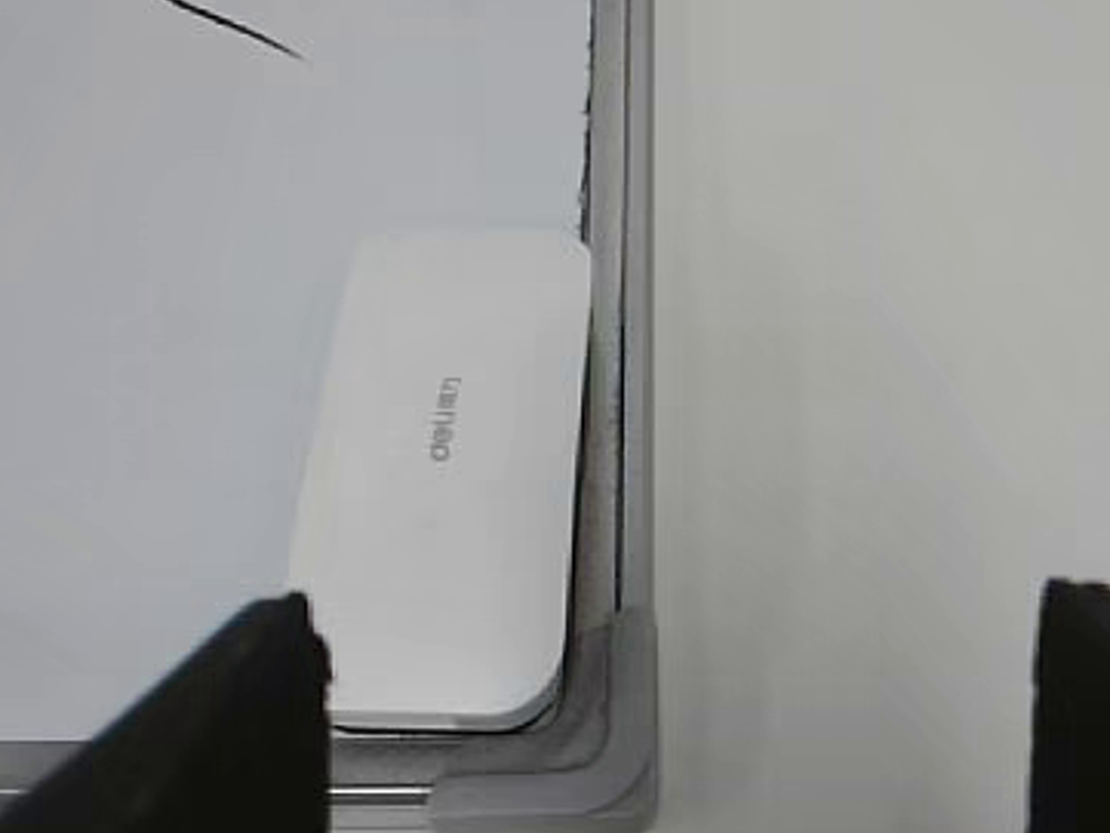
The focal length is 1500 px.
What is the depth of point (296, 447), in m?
0.38
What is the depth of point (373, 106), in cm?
44.3
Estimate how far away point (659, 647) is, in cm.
35.1
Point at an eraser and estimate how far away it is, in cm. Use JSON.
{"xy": [444, 477], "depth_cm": 35.2}
